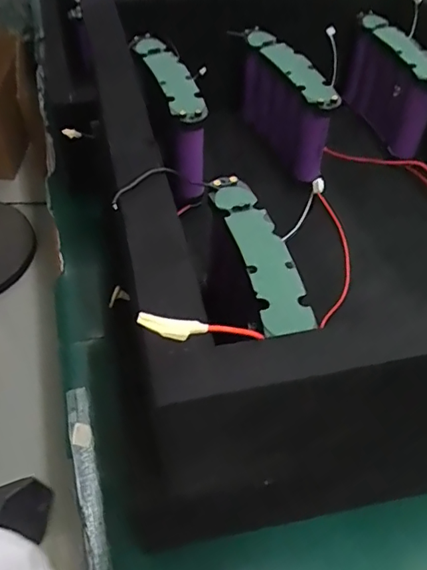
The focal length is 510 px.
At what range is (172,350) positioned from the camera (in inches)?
7.14

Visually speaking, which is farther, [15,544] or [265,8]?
[265,8]

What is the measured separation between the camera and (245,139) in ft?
1.483

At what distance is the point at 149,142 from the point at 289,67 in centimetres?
15.5

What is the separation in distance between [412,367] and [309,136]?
0.224 metres

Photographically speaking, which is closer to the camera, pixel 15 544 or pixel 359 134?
pixel 15 544

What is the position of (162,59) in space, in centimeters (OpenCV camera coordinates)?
(-3.7, -16.3, 37.2)

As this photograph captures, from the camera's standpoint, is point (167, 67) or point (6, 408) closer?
point (167, 67)

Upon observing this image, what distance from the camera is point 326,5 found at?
0.424m

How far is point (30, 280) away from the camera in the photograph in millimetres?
1347

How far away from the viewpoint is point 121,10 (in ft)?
1.214

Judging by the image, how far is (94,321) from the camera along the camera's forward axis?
457 millimetres

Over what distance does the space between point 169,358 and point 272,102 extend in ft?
0.949

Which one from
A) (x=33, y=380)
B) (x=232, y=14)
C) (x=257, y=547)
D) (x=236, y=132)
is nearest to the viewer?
(x=257, y=547)

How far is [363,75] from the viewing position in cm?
44.7

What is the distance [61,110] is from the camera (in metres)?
0.504

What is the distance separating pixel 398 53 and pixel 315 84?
8.6 cm

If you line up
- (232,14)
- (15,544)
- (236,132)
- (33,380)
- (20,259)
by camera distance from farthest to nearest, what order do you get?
(33,380)
(20,259)
(236,132)
(232,14)
(15,544)

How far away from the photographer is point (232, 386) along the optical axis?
0.178 metres

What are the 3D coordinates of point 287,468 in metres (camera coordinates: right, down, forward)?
(0.037, 0.092, 0.256)

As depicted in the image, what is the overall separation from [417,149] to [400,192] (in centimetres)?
4.0

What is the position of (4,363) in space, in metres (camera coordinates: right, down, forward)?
(-0.622, 0.233, 1.516)

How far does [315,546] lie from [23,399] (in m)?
1.448
